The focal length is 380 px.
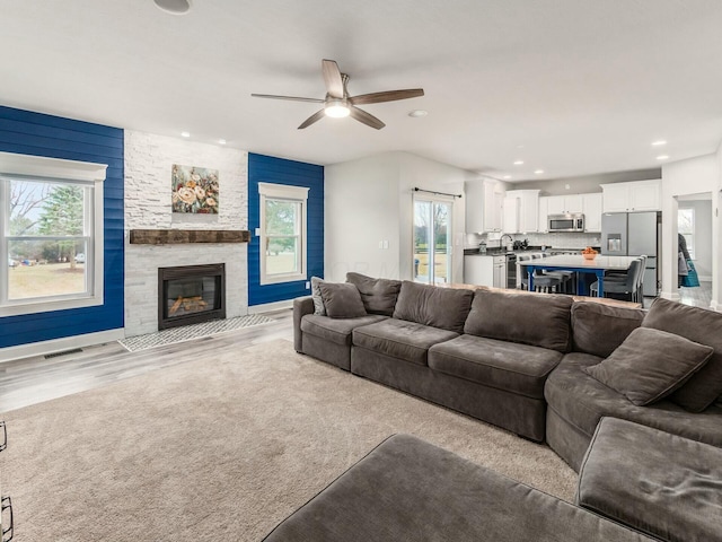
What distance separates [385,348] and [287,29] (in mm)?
2563

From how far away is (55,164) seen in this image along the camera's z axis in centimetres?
434

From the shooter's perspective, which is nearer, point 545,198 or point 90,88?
point 90,88

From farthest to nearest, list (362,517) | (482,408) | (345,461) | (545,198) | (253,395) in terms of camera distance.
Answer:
(545,198)
(253,395)
(482,408)
(345,461)
(362,517)

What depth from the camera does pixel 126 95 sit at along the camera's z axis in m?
3.74

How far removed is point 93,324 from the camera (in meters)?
4.75

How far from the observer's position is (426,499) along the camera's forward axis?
1248mm

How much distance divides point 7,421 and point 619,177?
1098 centimetres

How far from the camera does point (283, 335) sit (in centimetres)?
516

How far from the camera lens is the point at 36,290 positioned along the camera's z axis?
4.38 metres

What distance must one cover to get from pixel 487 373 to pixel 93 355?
4342 millimetres

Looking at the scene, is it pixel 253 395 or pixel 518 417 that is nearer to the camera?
pixel 518 417

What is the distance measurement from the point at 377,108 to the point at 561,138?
305 centimetres

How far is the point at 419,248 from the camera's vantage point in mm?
6855

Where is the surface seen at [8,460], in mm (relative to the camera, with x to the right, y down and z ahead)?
(-2155, 1155, 2299)

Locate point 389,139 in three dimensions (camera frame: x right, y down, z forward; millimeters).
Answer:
(420, -1919, 5492)

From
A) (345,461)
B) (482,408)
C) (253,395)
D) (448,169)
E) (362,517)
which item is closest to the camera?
(362,517)

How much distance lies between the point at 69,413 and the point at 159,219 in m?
3.09

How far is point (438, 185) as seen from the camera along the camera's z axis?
723 cm

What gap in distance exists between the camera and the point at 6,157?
13.2 feet

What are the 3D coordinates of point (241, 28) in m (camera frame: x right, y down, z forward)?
(-0.82, -1.67, 2.60)

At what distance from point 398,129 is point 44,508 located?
4.84 metres

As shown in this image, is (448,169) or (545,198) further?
(545,198)
